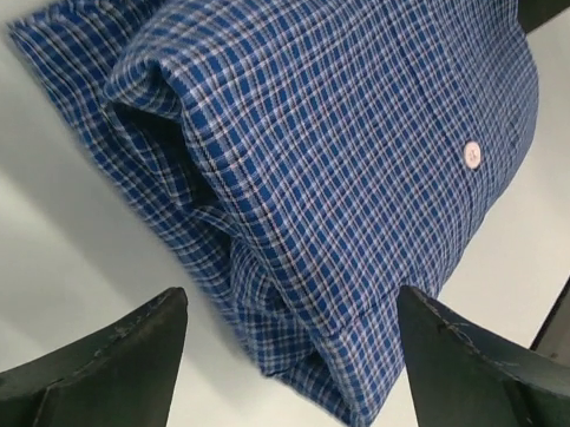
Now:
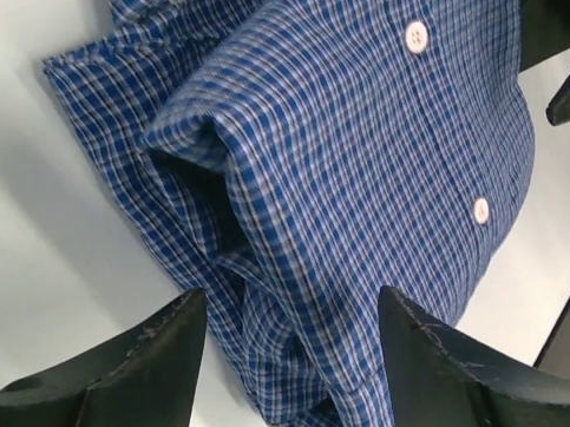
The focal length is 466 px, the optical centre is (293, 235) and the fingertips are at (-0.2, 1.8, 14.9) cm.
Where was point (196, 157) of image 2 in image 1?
[155, 108]
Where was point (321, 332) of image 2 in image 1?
[293, 276]
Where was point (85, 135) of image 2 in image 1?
[57, 97]
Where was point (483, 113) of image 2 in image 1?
[475, 54]
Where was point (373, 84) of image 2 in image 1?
[343, 25]
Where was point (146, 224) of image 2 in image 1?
[126, 183]
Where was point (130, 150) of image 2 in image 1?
[101, 109]
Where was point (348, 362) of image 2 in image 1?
[325, 307]
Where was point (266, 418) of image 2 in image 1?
[260, 369]
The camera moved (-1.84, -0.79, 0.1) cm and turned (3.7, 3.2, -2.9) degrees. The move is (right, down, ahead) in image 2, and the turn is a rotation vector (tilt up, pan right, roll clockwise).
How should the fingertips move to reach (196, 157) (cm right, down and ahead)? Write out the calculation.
Match in image 1: (155, 108)
Lens distortion: small
With the camera's turn undone = (155, 108) rotated by (-3.7, -3.2, 2.9) degrees = (135, 130)
Parallax in x = 135 - 196 = -61 px
Pixels from centre = 135 - 293 = -158 px
Depth = (focal length * move right - pixels from centre * move ahead) / parallax = (466 * (-1.84) - (-158) * 0.1) / (-61) = (-857.44 - (-15.8)) / (-61) = -841.64 / (-61) = 13.8 cm
Right of the camera = (x - centre x) * depth / focal length = (196 - 293) * 13.8 / 466 = -2.9 cm
Down from the camera = (y - centre y) * depth / focal length = (157 - 235) * 13.8 / 466 = -2.3 cm
Offset = (right, down, depth) - fingertips = (-2.9, -2.3, 13.8) - (-0.2, 1.8, 14.9) = (-2.7, -4.1, -1.1) cm
If I closed now, would that point be between the fingertips? no
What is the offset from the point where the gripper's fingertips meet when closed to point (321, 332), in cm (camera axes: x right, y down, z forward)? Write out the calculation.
Match in image 1: (293, 276)
Lens distortion: small
With the camera's turn undone = (293, 276) rotated by (-3.7, -3.2, 2.9) degrees = (264, 306)
Parallax in x = 264 - 321 = -57 px
Pixels from centre = 264 - 293 = -29 px
Depth = (focal length * move right - pixels from centre * move ahead) / parallax = (466 * (-1.84) - (-29) * 0.1) / (-57) = (-857.44 - (-2.9)) / (-57) = -854.54 / (-57) = 15.0 cm
Right of the camera = (x - centre x) * depth / focal length = (321 - 293) * 15.0 / 466 = 0.9 cm
Down from the camera = (y - centre y) * depth / focal length = (332 - 235) * 15.0 / 466 = 3.1 cm
Offset = (right, down, depth) - fingertips = (0.9, 3.1, 15.0) - (-0.2, 1.8, 14.9) = (1.1, 1.3, 0.1) cm
If I closed now, would that point be between the fingertips? yes
